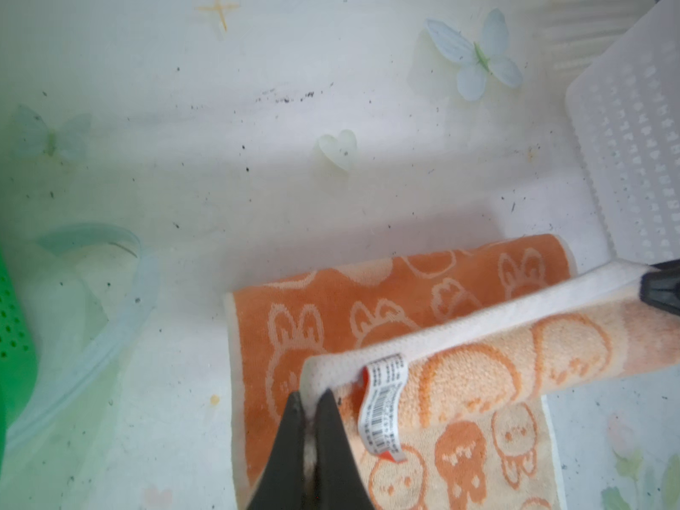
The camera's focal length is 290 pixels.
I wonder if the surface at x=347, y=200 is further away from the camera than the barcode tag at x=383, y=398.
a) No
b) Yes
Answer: b
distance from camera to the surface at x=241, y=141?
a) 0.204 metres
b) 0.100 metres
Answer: a
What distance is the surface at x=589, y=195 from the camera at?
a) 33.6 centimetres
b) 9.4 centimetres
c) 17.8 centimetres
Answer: a
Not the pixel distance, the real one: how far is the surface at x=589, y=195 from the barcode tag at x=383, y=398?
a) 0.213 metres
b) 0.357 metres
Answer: b
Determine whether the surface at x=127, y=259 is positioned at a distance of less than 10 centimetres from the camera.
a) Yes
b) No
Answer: b
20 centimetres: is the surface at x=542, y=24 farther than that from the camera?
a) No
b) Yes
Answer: b
